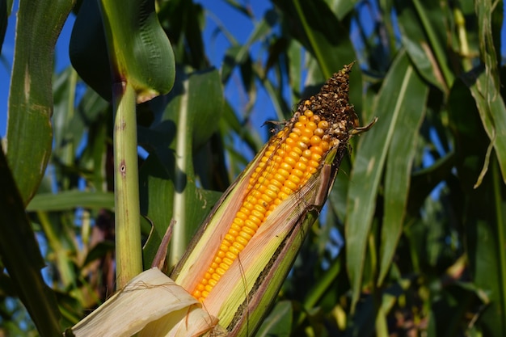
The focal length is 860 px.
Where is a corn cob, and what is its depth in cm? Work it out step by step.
Pixel: (284, 168)
Endpoints: (194, 296), (351, 65)
Size in the image = √((351 − 194)² + (296 − 65)²) = 279 px
Actual size ≈ 17.5 cm
Distance = focal length × actual size ÷ size in the image = 860 × 17.5 ÷ 279 = 53.9 cm
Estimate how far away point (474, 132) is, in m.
0.780
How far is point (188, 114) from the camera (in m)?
0.743
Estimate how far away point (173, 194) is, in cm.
67.5
